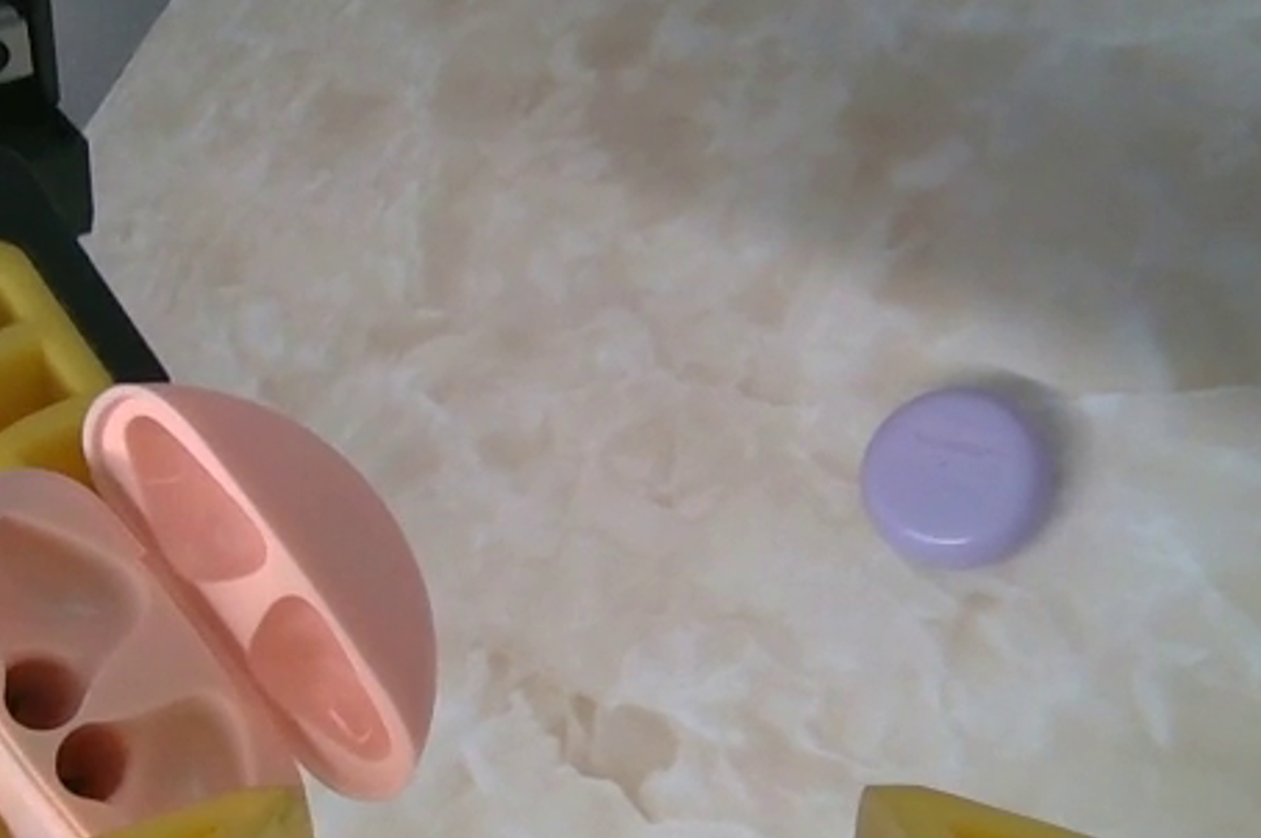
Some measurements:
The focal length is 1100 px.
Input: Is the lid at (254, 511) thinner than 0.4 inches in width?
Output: No
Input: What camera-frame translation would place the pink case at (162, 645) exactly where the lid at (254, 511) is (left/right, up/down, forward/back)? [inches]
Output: 0.4 inches to the right, 0.5 inches up, 0.2 inches back
